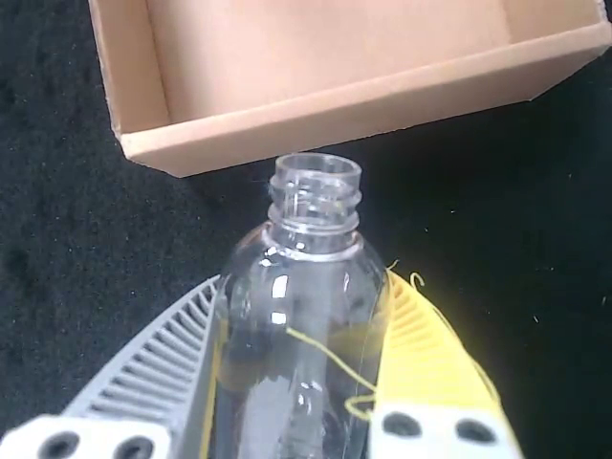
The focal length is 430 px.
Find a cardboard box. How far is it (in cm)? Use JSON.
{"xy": [336, 105], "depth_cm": 13.9}
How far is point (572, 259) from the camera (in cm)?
18.2
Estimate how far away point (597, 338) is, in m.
0.178
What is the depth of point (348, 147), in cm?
19.3
